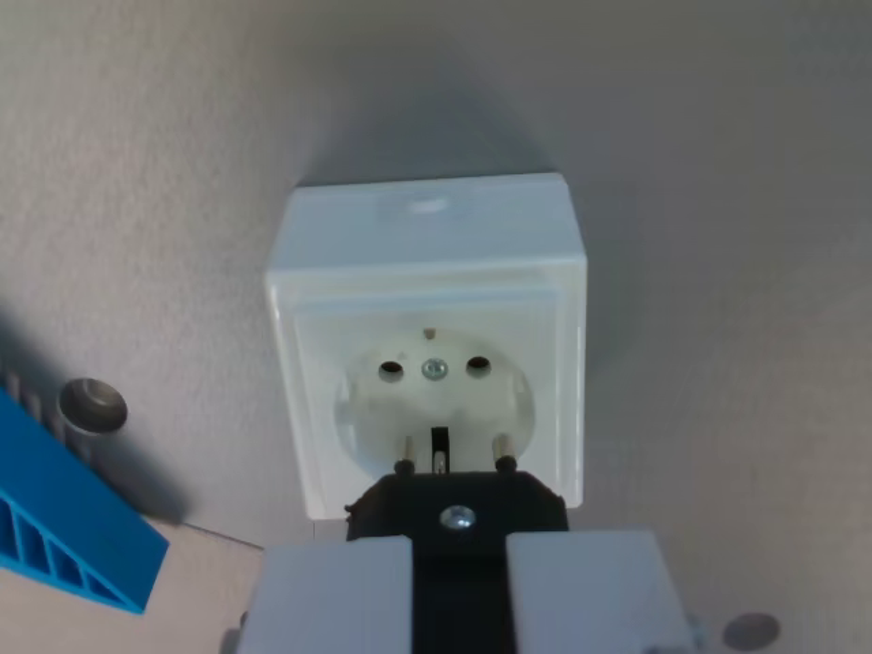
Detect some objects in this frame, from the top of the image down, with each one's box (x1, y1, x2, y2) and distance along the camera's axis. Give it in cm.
- white power socket: [266, 173, 587, 519]; 15.4 cm
- blue plastic part: [0, 391, 168, 613]; 21.2 cm

